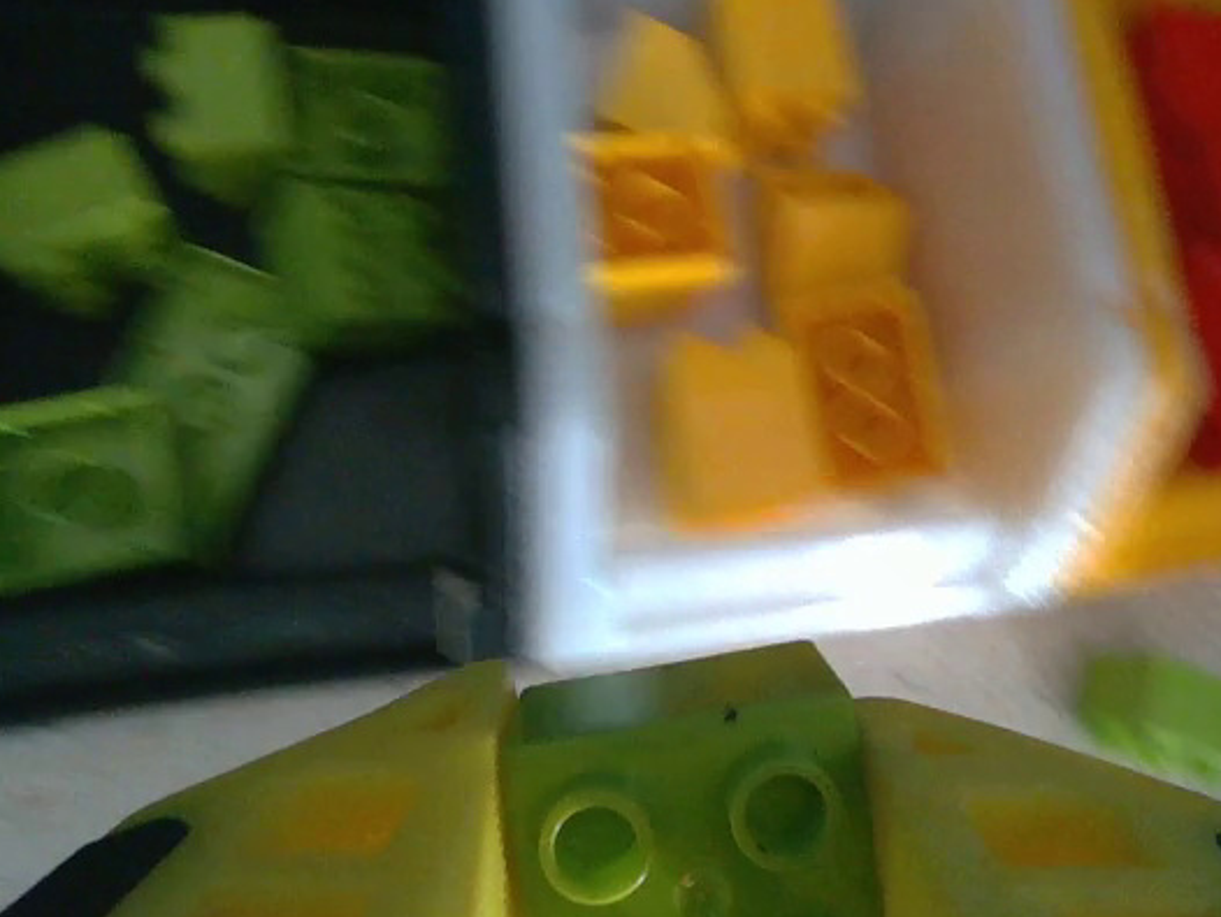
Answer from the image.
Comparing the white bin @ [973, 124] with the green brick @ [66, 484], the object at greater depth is the white bin.
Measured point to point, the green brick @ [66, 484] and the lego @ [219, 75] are 9.2 cm apart.
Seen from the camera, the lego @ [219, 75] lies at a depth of 19.5 cm.
